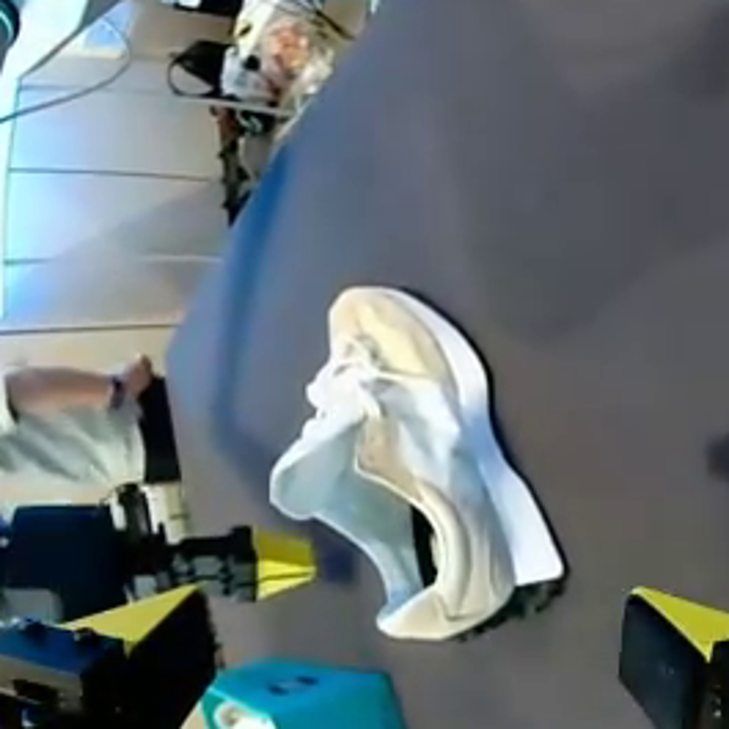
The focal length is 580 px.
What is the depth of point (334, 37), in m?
2.074
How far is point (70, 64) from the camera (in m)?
2.331
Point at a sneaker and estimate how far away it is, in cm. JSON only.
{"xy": [403, 463], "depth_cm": 35.5}
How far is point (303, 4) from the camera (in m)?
2.023
